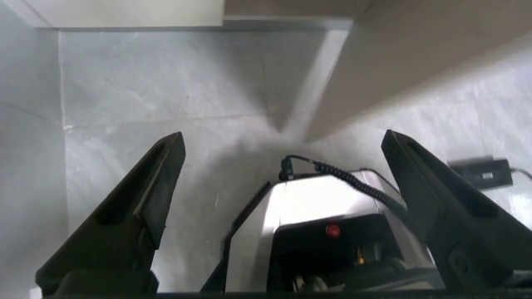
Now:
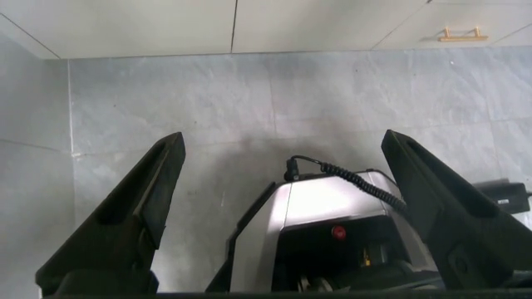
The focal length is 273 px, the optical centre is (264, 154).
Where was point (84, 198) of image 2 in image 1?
[76, 171]
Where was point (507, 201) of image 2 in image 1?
[491, 176]
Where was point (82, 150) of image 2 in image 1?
[74, 123]
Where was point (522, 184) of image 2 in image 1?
[505, 160]
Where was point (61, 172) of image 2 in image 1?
[52, 142]
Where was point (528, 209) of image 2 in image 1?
[511, 184]
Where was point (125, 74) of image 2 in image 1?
[117, 48]
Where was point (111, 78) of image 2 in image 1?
[103, 52]
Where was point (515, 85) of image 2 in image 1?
[499, 67]
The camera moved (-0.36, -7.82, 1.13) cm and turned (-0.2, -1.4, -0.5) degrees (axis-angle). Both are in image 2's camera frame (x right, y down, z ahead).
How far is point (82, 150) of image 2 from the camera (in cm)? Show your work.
Same point in image 1: (74, 123)
Lens distortion: small
Without the rotation = (74, 123) rotated by (0.2, 1.4, 0.5) degrees = (84, 121)
Shift in y = 121 - 150 = -29 px
Pixels from centre = 121 - 154 = -33 px
Depth = (focal length × move down - pixels from centre × move ahead) / shift = (273 × (-7.82) - (-33) × 1.13) / (-29) = (-2134.86 - (-37.29)) / (-29) = -2097.57 / (-29) = 72.3 cm
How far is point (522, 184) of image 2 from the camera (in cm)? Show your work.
Same point in image 1: (505, 160)
Lens distortion: small
Without the rotation = (505, 160) rotated by (0.2, 1.4, 0.5) degrees = (517, 161)
Shift in y = 161 - 184 = -23 px
Pixels from centre = 161 - 154 = 7 px
Depth = (focal length × move down - pixels from centre × move ahead) / shift = (273 × (-7.82) - 7 × 1.13) / (-23) = (-2134.86 - 7.91) / (-23) = -2142.77 / (-23) = 93.2 cm
